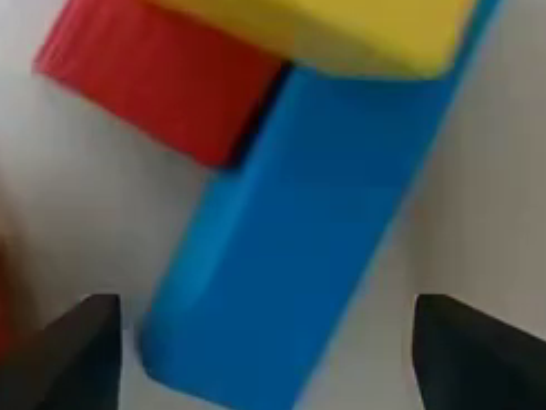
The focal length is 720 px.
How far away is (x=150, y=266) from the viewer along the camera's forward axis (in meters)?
0.110

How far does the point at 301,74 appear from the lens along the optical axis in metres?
0.094

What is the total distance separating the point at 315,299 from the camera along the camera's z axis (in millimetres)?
100

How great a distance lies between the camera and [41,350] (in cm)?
8.1

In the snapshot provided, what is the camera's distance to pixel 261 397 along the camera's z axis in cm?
10.1

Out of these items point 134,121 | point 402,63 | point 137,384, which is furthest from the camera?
point 137,384

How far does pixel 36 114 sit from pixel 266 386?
0.051 metres

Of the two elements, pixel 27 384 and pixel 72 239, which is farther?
pixel 72 239

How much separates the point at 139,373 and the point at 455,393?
48mm

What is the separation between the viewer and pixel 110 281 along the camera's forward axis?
10.9cm

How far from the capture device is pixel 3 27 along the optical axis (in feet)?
0.319

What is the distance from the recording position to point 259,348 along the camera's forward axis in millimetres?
99

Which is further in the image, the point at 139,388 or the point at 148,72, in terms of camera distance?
the point at 139,388

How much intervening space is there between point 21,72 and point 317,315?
0.177ft

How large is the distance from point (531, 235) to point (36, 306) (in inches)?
3.44

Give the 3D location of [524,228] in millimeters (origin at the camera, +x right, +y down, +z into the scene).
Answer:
(44, 4, 135)

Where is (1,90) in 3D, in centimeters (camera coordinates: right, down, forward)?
(-3.9, -1.6, 9.9)

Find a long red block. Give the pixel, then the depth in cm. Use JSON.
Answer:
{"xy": [152, 30], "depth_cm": 8.8}

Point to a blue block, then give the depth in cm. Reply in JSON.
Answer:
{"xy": [310, 230], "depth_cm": 9.8}
